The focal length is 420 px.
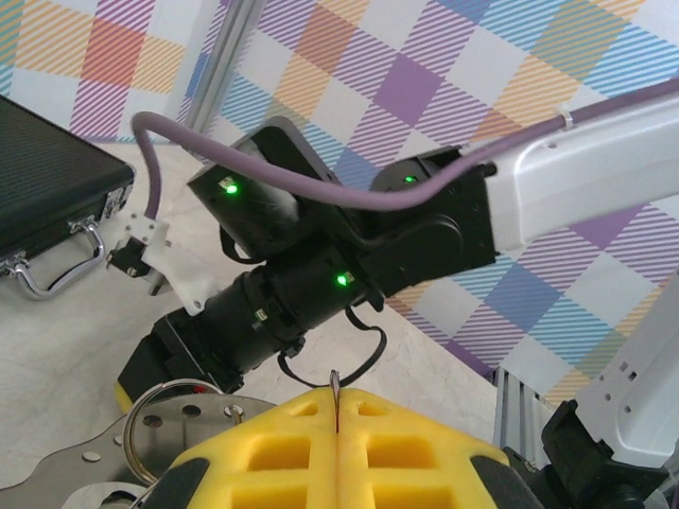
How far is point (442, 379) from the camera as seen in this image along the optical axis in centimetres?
58.6

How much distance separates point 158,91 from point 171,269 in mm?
583

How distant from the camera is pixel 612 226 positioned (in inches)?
24.18

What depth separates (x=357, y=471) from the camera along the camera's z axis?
0.061 metres

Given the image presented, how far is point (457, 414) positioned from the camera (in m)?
0.534

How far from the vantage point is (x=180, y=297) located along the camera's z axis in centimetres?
26.8

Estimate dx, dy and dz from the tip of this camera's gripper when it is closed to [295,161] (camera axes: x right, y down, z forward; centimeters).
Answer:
(-2.1, -8.6, 13.0)

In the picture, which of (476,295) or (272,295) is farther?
(476,295)

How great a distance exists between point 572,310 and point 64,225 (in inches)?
27.57

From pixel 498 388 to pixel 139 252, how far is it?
0.575 meters

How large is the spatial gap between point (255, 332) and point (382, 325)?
0.388m

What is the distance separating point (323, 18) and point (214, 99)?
25.6cm

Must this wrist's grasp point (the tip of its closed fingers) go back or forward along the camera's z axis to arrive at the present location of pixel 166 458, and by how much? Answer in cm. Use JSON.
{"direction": "forward", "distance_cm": 6.2}

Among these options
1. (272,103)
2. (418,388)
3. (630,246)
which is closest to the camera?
(418,388)

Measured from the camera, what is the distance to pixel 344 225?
232 millimetres

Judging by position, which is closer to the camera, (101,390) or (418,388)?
(101,390)

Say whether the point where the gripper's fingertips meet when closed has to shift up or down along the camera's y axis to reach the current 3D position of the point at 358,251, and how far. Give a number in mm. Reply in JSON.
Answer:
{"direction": "up", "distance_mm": 37}

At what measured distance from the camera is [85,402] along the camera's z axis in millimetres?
302

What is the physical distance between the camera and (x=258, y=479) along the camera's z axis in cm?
5.9

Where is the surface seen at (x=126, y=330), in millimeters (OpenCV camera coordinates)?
(-186, 67, 374)

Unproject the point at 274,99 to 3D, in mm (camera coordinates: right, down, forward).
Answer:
(-112, -297, 786)

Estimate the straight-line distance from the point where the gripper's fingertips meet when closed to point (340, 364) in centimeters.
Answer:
41.4

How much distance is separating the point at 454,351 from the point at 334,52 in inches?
22.38

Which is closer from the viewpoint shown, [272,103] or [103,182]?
[103,182]

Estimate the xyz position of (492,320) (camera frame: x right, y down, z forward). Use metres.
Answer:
(0.272, 0.111, 0.709)

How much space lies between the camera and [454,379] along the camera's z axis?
0.602m

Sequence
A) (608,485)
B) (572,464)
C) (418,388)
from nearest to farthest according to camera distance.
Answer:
(608,485), (572,464), (418,388)
